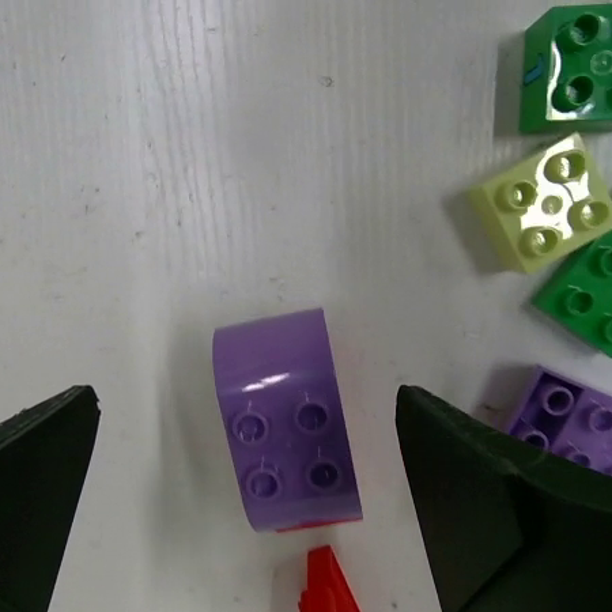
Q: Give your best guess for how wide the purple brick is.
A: 0.031 m.
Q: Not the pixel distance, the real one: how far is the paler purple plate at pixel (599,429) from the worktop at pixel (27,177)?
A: 0.210 m.
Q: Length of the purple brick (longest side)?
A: 0.059 m.
